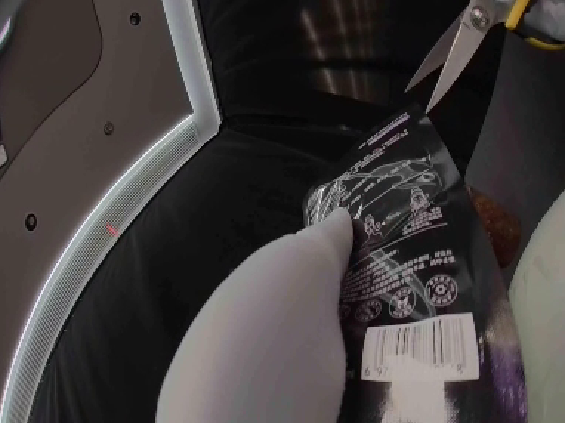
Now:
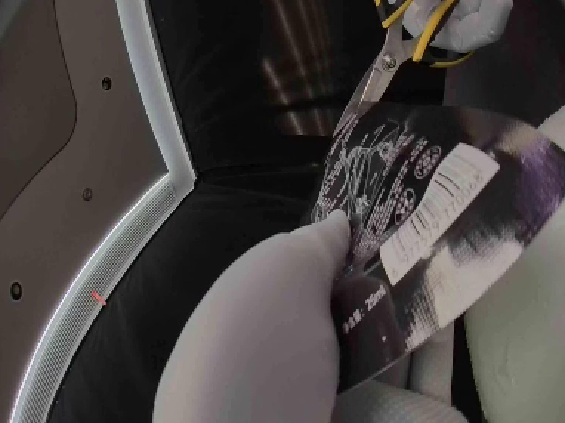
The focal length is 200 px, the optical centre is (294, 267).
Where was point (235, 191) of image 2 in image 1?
[260, 141]
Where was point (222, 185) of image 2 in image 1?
[247, 133]
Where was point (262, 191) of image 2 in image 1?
[288, 145]
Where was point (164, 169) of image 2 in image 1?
[189, 109]
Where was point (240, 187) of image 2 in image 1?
[265, 137]
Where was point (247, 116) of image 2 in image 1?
[280, 66]
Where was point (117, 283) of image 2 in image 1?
[133, 219]
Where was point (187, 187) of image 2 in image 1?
[211, 130]
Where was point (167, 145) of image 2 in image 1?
[194, 86]
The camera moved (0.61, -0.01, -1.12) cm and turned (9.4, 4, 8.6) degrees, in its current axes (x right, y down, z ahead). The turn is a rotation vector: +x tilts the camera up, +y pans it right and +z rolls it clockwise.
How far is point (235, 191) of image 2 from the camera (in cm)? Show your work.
In image 1: (260, 141)
Lens distortion: too large to triangulate
Depth ≈ 129.9 cm
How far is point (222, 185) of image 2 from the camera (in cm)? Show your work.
In image 1: (247, 133)
Lens distortion: too large to triangulate
Depth ≈ 138.5 cm
